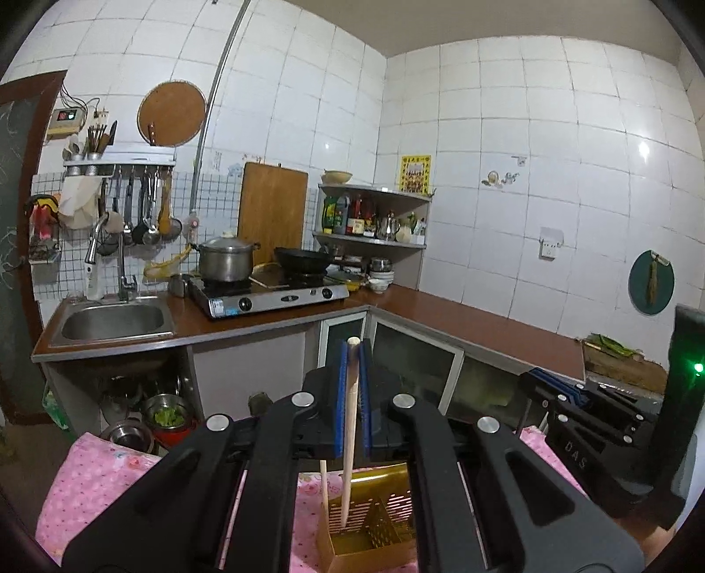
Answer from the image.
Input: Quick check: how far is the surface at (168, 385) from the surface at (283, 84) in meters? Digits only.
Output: 1.8
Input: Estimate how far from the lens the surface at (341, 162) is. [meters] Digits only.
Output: 1.8
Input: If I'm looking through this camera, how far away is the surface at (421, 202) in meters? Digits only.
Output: 1.7
